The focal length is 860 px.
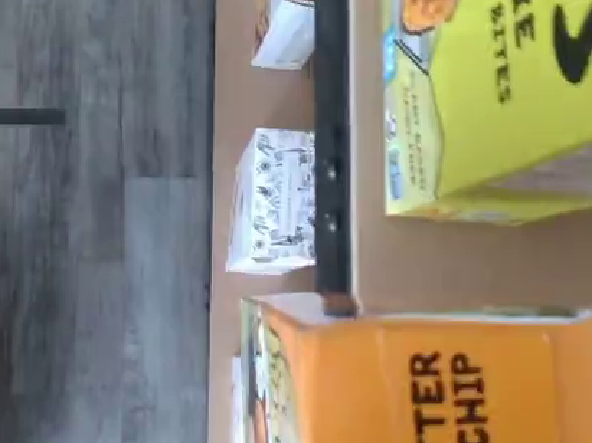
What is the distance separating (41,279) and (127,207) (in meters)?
0.129

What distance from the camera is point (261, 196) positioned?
0.782 metres

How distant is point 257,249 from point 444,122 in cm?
52.2

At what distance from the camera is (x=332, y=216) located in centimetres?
33.0

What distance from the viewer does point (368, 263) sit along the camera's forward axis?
31.0 centimetres

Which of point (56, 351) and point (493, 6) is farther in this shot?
point (56, 351)

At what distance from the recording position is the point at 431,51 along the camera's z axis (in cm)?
26.8

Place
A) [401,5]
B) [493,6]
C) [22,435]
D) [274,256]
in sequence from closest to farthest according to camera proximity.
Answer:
[493,6], [401,5], [274,256], [22,435]

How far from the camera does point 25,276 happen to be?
98.8 cm

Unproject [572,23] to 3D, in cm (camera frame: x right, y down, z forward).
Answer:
(6.1, -4.3, 19.4)

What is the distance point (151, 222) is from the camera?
3.359 ft

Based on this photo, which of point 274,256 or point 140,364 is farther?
point 140,364

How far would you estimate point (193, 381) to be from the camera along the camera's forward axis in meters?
1.005

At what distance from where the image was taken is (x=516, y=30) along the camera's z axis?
0.218 m

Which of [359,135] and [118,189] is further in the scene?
[118,189]

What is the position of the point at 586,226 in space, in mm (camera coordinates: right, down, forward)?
(107, 2, 327)

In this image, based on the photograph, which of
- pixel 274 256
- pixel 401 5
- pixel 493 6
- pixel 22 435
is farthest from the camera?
pixel 22 435

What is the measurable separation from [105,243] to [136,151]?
0.117 m

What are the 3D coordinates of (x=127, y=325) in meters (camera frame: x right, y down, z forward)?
(-0.196, 0.121, 1.001)

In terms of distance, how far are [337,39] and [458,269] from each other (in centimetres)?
10.2

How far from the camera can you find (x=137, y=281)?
3.316 ft

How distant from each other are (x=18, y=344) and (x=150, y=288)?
16.1 centimetres

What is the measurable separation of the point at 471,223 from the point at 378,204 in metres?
0.035
